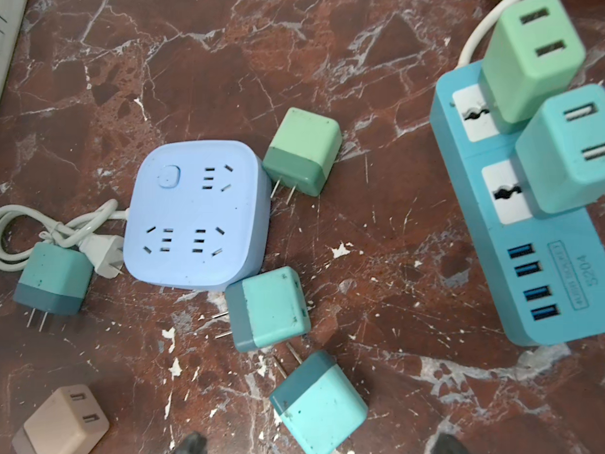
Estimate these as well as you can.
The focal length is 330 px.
Keeping the teal power strip at (534, 218) where it is, which way must the blue socket block at (198, 212) be moved to reach it, right or left?
(A) left
(B) right
(B)
which vertical way in the frame should the gripper move to line up with the blue socket block at (198, 212)?
(A) up
(B) down
(A)
